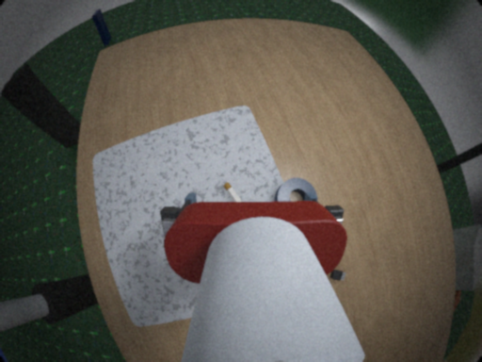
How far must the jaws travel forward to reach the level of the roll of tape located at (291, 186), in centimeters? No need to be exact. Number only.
10
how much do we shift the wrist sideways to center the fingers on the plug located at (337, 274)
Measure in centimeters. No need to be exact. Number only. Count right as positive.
15
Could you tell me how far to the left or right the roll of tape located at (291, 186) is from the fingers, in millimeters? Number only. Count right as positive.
67
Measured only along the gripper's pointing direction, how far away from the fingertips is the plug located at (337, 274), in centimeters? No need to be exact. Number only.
4
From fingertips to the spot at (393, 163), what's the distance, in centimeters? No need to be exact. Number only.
40
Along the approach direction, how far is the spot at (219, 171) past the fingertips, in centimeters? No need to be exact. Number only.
12
